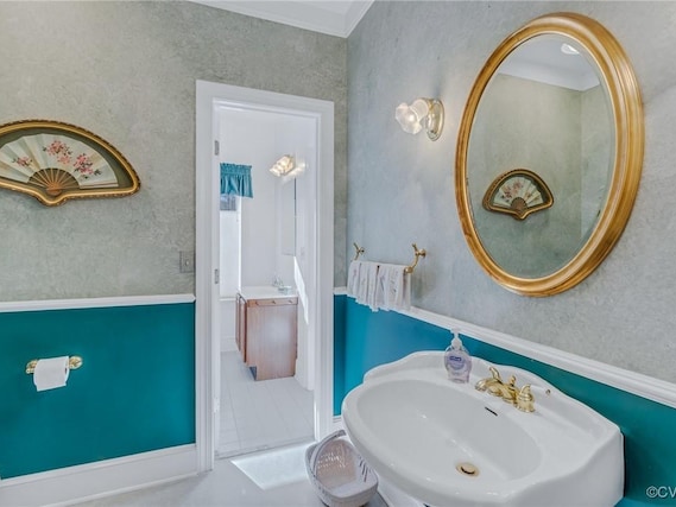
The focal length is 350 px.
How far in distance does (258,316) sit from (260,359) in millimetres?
418

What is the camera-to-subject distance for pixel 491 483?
0.66 metres

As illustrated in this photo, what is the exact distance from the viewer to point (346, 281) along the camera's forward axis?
7.51 ft

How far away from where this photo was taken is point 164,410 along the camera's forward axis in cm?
193

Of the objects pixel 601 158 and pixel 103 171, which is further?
pixel 103 171

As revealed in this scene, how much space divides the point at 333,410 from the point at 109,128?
6.76ft

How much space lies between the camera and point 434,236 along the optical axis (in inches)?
58.0

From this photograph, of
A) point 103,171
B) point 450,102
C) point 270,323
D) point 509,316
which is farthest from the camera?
point 270,323

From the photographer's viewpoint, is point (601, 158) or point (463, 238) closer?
point (601, 158)

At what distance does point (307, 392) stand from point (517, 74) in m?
2.78

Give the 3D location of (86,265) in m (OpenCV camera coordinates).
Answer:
(-1.28, 0.06, 1.79)

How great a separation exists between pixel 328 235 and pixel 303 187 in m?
1.30

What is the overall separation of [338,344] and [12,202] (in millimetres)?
1849

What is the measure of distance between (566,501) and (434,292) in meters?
0.85

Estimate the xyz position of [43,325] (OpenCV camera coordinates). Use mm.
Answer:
(-1424, 351, 1707)

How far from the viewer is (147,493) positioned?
5.99 ft

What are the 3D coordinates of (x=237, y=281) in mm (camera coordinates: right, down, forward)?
(-1225, 348, 4269)

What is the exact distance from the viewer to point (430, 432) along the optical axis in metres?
1.10

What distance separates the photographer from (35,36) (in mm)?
1703

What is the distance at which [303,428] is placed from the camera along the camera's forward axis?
247cm

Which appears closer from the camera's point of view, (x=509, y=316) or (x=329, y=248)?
(x=509, y=316)

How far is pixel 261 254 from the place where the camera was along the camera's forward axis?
428cm

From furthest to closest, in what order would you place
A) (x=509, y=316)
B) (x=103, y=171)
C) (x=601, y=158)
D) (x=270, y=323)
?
1. (x=270, y=323)
2. (x=103, y=171)
3. (x=509, y=316)
4. (x=601, y=158)
